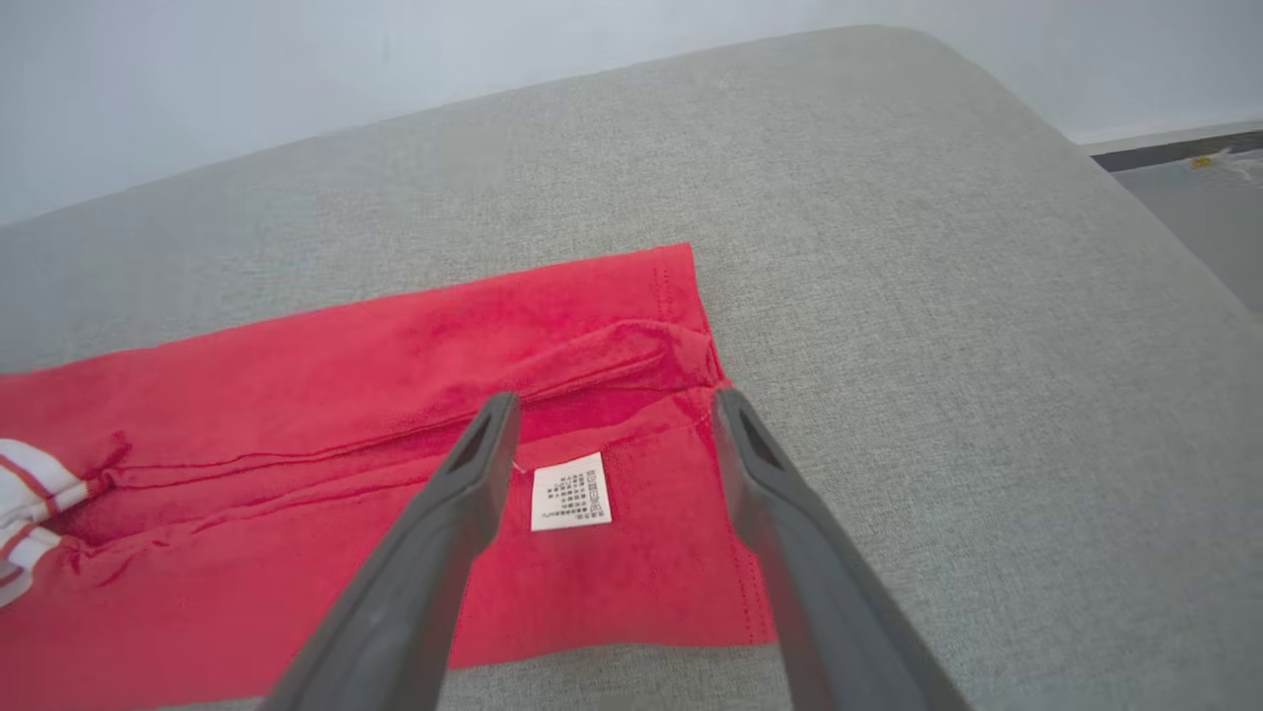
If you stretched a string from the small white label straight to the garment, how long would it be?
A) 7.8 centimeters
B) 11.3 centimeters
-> B
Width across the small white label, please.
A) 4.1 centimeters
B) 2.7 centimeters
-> B
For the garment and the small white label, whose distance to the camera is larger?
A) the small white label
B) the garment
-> B
